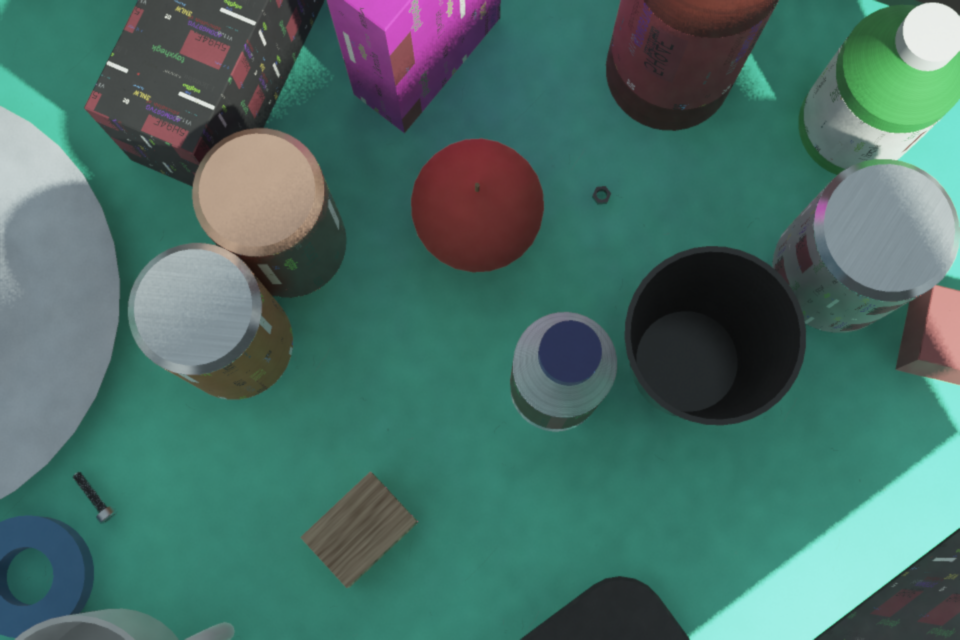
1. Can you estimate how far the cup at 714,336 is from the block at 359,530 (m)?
The segment joining the block at 359,530 and the cup at 714,336 has a length of 0.230 m.
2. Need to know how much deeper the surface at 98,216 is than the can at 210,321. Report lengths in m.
From the camera, the surface at 98,216 is more distant than the can at 210,321 by 0.115 m.
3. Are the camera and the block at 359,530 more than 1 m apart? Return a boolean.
False
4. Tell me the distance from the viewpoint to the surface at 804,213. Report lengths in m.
Looking through the camera, the surface at 804,213 is about 0.736 m away.
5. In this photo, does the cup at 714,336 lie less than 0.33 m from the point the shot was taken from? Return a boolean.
False
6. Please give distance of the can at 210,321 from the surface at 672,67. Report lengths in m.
A straight line from the can at 210,321 to the surface at 672,67 would be 0.270 m long.
